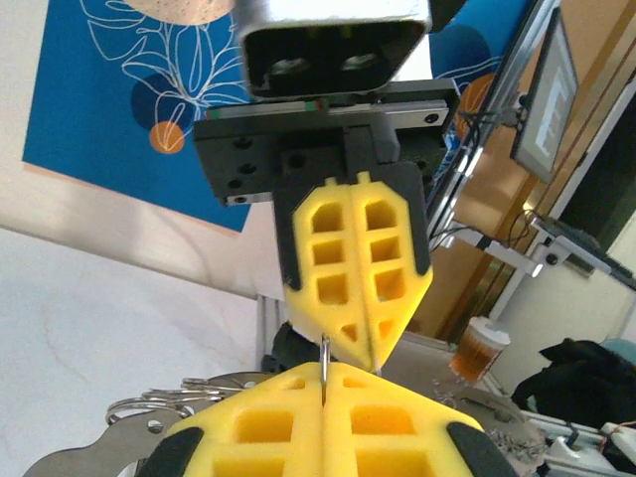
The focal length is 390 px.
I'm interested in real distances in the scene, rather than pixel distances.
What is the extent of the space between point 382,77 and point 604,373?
173.9 cm

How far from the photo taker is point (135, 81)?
0.69 meters

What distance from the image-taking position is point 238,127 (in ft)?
0.44

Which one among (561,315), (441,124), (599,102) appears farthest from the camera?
(561,315)

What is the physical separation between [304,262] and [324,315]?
18mm

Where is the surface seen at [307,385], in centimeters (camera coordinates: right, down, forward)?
(-0.2, 3.0, 7.9)

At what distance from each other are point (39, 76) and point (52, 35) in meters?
0.07

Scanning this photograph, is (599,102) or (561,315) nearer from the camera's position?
(599,102)

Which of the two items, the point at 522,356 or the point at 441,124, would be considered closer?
the point at 441,124

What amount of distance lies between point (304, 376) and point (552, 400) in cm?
178.3

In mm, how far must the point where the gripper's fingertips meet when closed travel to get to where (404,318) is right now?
46

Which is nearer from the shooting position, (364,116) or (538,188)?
(364,116)

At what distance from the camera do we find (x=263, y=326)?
75.3 centimetres

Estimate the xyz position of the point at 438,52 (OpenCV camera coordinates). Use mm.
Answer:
(225, -348, 728)

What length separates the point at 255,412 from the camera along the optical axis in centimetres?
7.2

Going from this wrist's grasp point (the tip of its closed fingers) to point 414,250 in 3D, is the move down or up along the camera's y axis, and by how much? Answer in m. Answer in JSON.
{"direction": "up", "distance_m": 0.030}

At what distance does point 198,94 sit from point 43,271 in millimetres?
403

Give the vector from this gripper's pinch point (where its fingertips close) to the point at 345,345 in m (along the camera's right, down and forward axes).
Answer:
(0.007, 0.000, 0.034)

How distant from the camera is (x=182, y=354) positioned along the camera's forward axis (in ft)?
1.96

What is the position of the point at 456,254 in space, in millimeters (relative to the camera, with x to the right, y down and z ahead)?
(391, 48, 1105)

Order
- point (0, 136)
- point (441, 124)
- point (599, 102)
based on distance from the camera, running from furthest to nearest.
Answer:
1. point (599, 102)
2. point (0, 136)
3. point (441, 124)

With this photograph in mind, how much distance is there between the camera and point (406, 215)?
0.13 meters

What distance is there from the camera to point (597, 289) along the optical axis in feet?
6.54

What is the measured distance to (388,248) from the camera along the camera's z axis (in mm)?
136

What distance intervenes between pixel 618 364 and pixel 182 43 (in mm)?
1707

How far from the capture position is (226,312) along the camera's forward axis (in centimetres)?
74.7

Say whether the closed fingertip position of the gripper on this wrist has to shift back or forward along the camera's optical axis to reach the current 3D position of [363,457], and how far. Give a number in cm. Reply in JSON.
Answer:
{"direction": "back", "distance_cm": 3.5}
